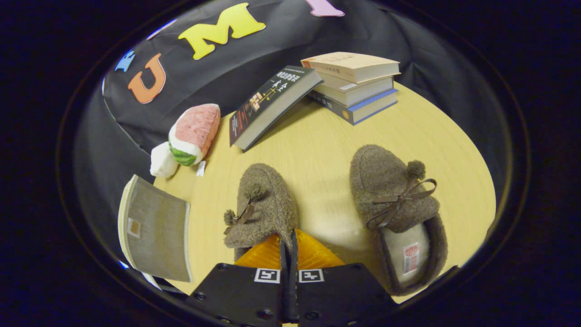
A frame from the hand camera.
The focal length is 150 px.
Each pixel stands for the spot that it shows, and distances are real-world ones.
Prompt: Can you estimate how far point 297,248 is from point 399,104? No need to be exact.
Response: That's roughly 42 centimeters.

Prompt: Can you estimate how far point 327,211 is from point 191,147? No need to be exact.
Response: That's roughly 37 centimeters.

Prompt: Can you estimate how far point 305,247 is from point 287,121? No need to be exact.
Response: That's roughly 34 centimeters.

Prompt: Which is nearer in depth, point 287,121 or point 327,211?
Response: Point 327,211 is in front.

Prompt: Depth estimate for point 297,248, please. No need to be exact.
Response: 10 centimeters, roughly.

Prompt: How far away does point 274,236 sit from the point where this was shot? No need to be exact.
Response: Maybe 12 centimeters.

Prompt: Tell which is farther away: point 399,104 or point 305,247.
Response: Point 399,104 is deeper.

Prompt: What distance separates point 191,147 from the camera? No need to be exact.
Response: Approximately 32 centimeters.

